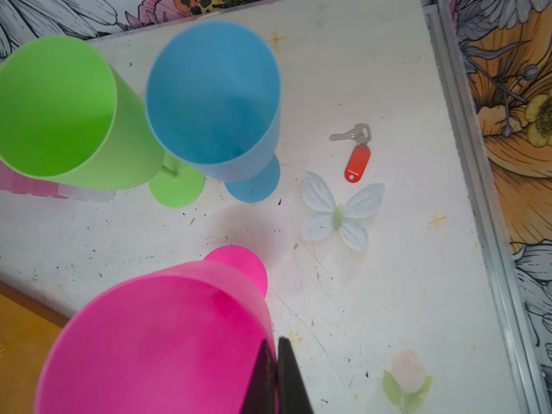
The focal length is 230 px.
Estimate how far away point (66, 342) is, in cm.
8.4
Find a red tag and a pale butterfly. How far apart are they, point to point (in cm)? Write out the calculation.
Red tag: at (361, 153), depth ≈ 29.9 cm
Pale butterfly: at (334, 217), depth ≈ 29.5 cm
Difference in the image plane ≈ 8.6 cm
Depth difference = 29.9 - 29.5 = 0.4 cm
Total distance = √(difference in the image plane² + depth difference²) = √(8.6² + 0.4²) = 8.6 cm
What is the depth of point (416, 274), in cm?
28.8
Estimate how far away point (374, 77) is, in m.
0.306
